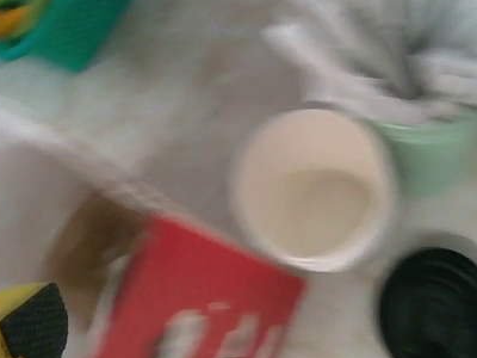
> Were the lid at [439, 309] dragged directly away from the gripper, would it drift right or left in this view?
Right.
> Would the mint-green cup get closer to the centre if the camera's view shifted right?
Yes.
